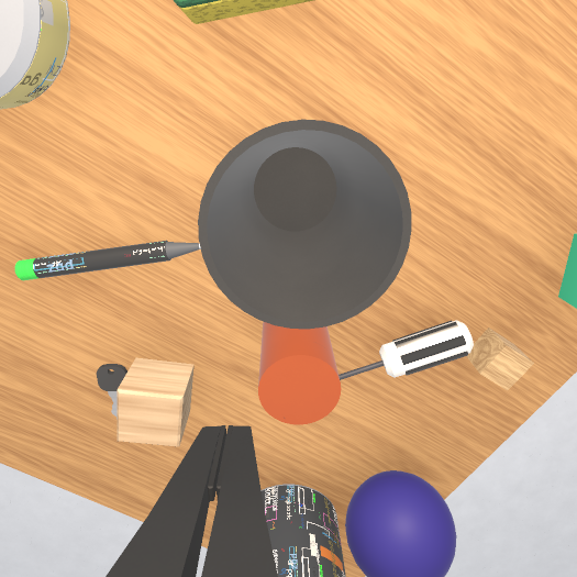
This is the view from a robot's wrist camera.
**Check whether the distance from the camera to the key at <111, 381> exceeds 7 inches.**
Yes.

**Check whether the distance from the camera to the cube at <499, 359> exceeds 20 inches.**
No.

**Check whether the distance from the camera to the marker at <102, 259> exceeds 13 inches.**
No.

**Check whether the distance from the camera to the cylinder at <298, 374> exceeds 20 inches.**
No.

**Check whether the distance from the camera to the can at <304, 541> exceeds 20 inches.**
No.

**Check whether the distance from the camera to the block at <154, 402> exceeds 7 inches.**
Yes.

